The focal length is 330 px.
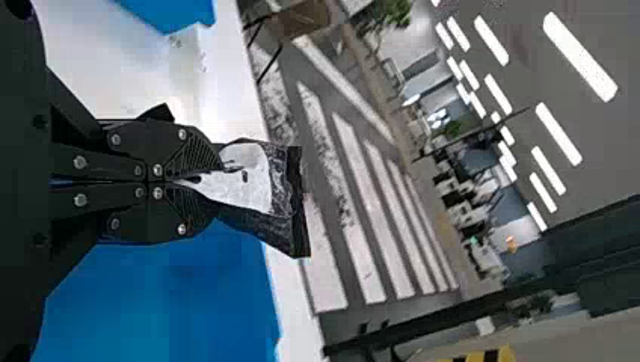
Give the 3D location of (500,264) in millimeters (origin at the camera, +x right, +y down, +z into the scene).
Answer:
(3542, 1715, 6561)

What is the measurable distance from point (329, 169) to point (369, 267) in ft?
3.066

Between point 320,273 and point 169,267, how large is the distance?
5.885 feet

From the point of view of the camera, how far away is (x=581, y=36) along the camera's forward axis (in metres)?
3.378

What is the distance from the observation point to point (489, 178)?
6576 millimetres

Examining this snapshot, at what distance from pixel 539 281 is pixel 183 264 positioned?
4.186 ft

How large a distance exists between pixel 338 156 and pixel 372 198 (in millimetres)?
682

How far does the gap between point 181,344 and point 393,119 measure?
7.136m

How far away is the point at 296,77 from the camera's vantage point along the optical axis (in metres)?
3.427

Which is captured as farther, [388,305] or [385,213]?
[385,213]

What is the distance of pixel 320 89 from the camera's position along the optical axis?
4.039 metres

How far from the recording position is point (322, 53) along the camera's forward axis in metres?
5.130

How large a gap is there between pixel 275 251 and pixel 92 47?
33.7 cm

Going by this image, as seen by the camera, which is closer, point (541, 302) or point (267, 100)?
point (267, 100)

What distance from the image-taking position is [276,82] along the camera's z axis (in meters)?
2.923

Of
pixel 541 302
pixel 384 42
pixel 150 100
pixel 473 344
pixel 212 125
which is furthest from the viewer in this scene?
pixel 384 42

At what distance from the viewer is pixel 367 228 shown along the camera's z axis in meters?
3.156

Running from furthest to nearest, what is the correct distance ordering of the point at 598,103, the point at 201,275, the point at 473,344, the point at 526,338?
the point at 598,103 → the point at 473,344 → the point at 526,338 → the point at 201,275

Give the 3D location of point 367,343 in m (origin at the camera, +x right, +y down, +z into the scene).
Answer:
(0.189, 0.718, 1.431)

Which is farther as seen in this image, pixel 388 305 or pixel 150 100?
pixel 388 305

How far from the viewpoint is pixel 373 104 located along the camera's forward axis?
691.5 centimetres

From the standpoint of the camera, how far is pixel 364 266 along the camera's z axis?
267.9 cm

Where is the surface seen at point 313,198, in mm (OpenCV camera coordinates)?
(-84, 139, 2451)
